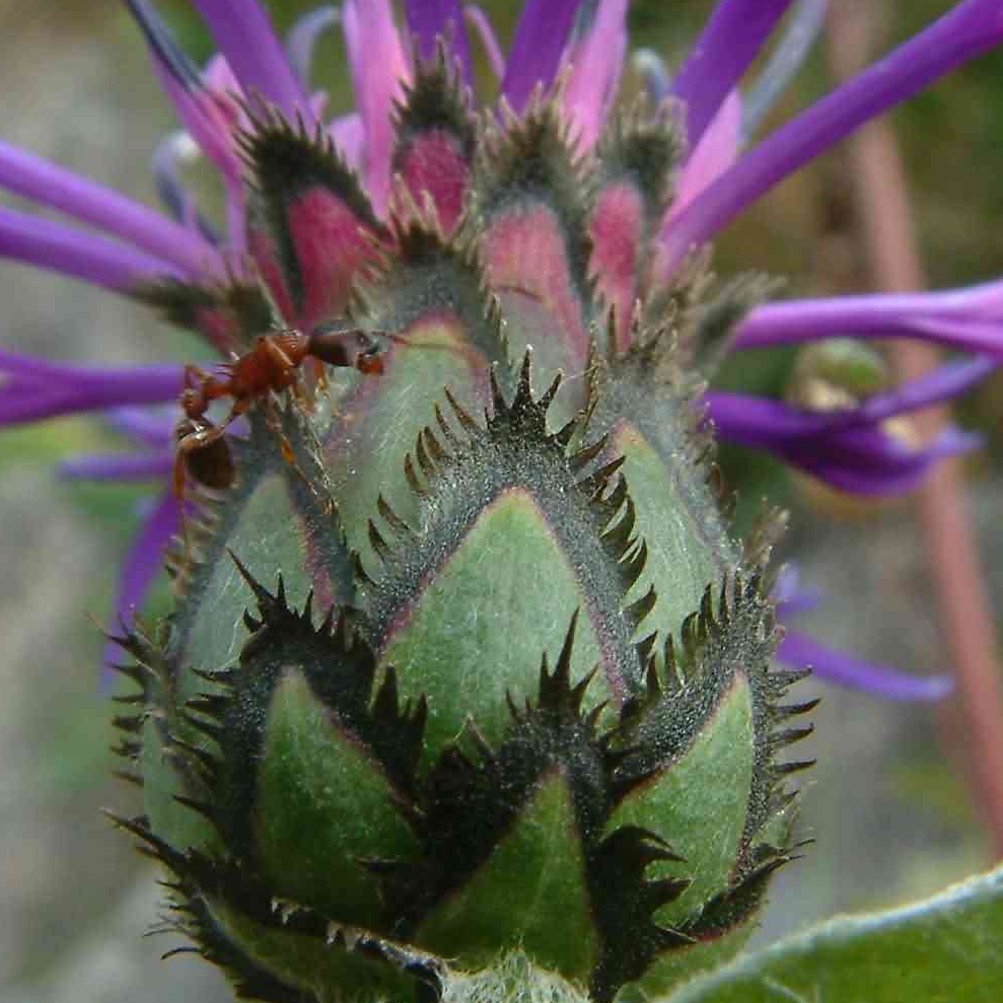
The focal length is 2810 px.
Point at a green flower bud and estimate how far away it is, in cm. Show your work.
Position in the image: (470, 600)
Opposite edges: (420, 999), (511, 119)
Size in pixels = sqrt((511 - 420)**2 + (999 - 119)**2) = 885 px
True size ~ 1.8 cm
Depth = focal length * true size / size in pixels = 2810 * 1.8 / 885 = 5.7 cm
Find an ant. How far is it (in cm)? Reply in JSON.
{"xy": [252, 388], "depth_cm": 6.2}
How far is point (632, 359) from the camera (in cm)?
6.3
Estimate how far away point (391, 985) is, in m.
0.057
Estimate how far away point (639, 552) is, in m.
0.059
